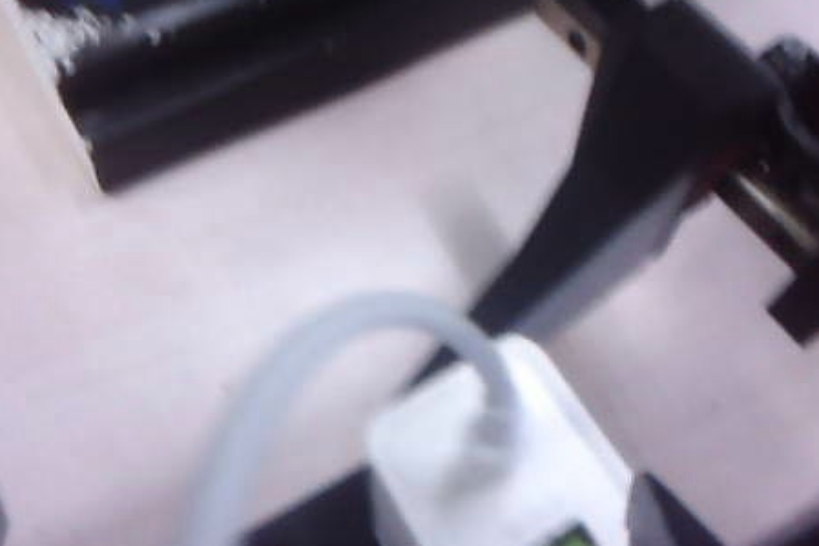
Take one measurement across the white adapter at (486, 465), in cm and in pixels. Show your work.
Physical size ~ 3.8 cm
Edges: (370, 472), (620, 459)
Apparent size = sqrt((620 - 370)**2 + (472 - 459)**2) = 250 px
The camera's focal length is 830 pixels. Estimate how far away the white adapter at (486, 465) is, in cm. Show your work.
Depth = focal length * physical size / apparent size = 830 * 3.8 / 250 = 12.6 cm
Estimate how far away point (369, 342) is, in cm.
23.3
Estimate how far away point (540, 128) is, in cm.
27.6
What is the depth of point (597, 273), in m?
0.16
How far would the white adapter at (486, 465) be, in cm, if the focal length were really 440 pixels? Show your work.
Depth = focal length * physical size / apparent size = 440 * 3.8 / 250 = 6.7 cm
